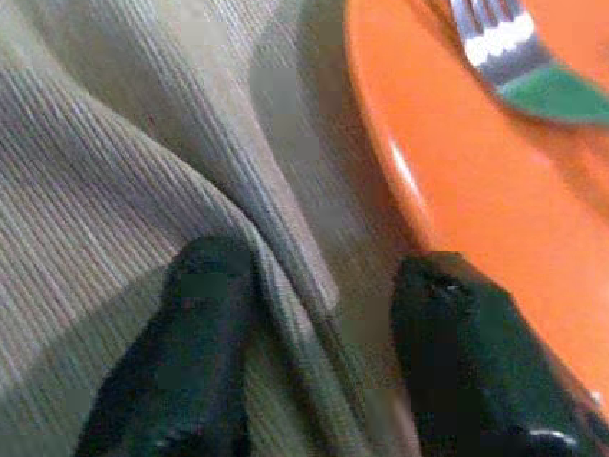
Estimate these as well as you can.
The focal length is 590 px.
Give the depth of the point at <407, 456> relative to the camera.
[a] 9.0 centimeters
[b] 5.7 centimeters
a
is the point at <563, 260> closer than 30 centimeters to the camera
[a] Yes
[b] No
a
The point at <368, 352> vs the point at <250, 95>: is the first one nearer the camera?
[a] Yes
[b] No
a
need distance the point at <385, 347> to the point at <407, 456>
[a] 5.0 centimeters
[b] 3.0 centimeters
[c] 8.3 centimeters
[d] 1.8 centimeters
d
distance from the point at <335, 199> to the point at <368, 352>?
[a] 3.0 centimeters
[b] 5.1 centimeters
a
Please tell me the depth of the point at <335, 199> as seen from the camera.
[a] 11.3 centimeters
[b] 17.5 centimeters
a
